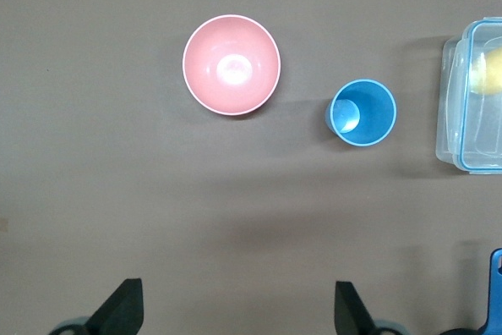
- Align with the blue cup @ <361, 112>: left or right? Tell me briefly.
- Right.
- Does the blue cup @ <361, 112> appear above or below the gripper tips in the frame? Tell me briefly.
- In the frame, the blue cup @ <361, 112> is above the gripper tips.
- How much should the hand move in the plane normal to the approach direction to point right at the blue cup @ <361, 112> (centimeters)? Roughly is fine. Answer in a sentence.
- It's 17 cm right and 11 cm up in the gripper's frame.
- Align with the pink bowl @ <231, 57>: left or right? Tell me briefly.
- Left.
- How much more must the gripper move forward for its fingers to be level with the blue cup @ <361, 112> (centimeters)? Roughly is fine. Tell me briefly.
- About 35 cm, forward only.
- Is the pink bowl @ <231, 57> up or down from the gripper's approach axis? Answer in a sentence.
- Go up.
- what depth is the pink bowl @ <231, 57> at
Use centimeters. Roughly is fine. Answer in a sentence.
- I'd say 49 cm.
